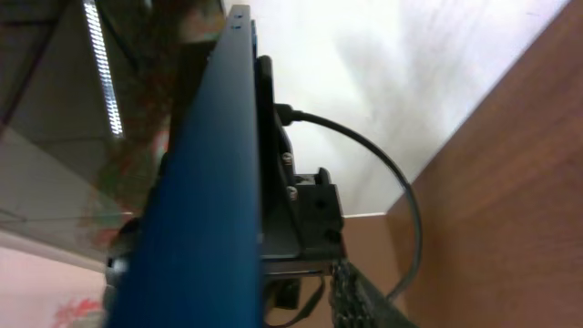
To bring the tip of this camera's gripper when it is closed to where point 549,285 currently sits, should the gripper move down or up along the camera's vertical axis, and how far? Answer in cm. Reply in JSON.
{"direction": "down", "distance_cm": 12.0}

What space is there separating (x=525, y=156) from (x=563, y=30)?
0.15m

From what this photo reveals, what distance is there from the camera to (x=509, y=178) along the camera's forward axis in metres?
0.43

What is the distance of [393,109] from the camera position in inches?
19.15

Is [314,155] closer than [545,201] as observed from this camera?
No

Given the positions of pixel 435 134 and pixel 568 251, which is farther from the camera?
pixel 435 134

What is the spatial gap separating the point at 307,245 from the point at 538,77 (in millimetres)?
413

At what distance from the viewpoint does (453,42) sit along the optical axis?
371 millimetres

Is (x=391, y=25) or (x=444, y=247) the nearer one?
(x=391, y=25)

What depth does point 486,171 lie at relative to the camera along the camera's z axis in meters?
0.47

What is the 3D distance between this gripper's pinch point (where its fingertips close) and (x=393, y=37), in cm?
35.0

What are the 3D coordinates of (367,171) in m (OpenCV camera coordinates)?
(0.182, 0.020, 0.683)

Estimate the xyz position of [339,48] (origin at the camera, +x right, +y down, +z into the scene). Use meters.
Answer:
(0.064, -0.144, 0.372)

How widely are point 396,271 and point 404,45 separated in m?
0.70

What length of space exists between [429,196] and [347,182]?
0.19 metres

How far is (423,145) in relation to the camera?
59.4 cm

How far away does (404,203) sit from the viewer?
798 mm

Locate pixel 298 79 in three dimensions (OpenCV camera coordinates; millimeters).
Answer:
(13, -117, 417)

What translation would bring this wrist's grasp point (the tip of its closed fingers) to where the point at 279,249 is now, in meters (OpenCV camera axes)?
(-0.004, 0.002, 0.031)

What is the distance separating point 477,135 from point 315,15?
35.0cm

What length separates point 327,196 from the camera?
0.16m

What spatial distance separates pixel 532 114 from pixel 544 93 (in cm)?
2.9

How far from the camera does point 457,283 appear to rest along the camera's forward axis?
1.862 ft

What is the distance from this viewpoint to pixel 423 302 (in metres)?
0.72

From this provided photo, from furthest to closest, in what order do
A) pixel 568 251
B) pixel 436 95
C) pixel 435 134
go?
pixel 435 134 → pixel 436 95 → pixel 568 251

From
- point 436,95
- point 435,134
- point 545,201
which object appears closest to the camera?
point 545,201
